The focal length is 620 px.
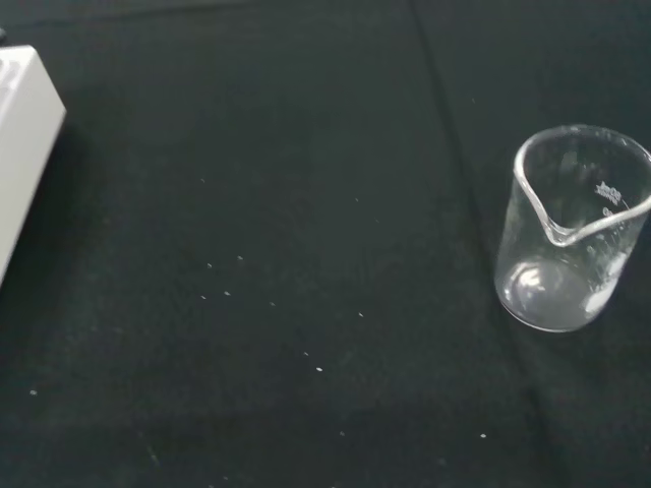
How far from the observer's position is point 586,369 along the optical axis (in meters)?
0.267

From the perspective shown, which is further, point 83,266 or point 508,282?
point 83,266

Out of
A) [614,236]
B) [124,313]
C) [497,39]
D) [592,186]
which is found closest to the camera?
[614,236]

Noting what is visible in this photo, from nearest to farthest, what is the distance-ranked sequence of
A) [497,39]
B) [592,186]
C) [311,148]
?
[592,186], [311,148], [497,39]

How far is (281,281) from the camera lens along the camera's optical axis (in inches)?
12.13

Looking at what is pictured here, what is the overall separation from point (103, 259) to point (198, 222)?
0.172ft

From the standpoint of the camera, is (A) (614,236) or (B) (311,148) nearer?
(A) (614,236)

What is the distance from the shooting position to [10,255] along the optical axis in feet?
1.049

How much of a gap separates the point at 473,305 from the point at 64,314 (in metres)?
0.196

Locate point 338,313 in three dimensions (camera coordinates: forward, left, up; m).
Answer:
(0.293, -0.005, -0.033)

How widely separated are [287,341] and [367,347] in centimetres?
3.7

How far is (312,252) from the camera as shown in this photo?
0.319 metres

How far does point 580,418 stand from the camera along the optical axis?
0.253 meters

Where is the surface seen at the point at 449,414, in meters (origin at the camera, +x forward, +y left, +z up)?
(0.257, -0.050, -0.070)

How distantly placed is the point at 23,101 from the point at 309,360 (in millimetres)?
222

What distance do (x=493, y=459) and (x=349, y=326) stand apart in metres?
0.083

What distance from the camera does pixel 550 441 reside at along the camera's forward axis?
24.7 cm

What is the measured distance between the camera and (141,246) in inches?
12.96

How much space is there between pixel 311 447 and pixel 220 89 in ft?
0.846

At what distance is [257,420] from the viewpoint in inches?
10.26

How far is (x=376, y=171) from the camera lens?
35.6 cm

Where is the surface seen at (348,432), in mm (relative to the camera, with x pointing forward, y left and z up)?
(255, -8, -77)

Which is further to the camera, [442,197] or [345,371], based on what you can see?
[442,197]
